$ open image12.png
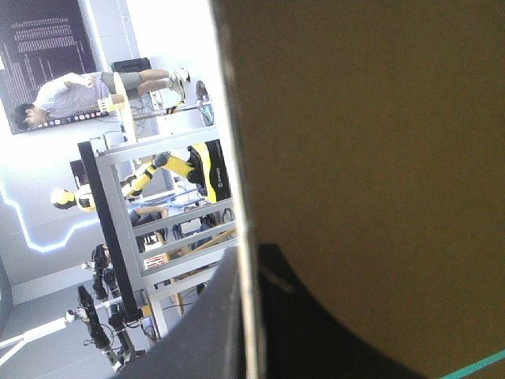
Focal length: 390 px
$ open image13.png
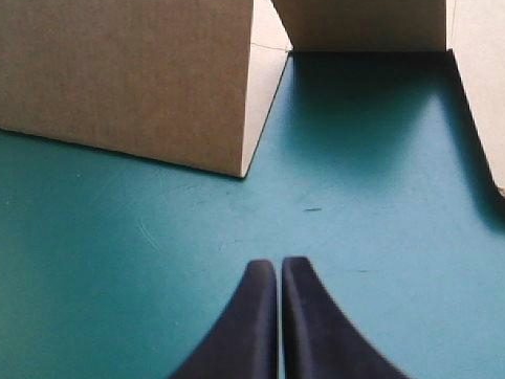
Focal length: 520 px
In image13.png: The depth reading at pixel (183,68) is 0.3 m.
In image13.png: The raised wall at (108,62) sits 0.3 m from the camera.
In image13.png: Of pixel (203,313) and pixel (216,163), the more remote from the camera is pixel (216,163).
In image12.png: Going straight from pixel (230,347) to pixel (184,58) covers 3.5 m.
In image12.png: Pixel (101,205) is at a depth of 1.5 m.
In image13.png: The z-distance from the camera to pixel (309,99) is 0.3 m.
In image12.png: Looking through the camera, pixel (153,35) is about 3.8 m away.
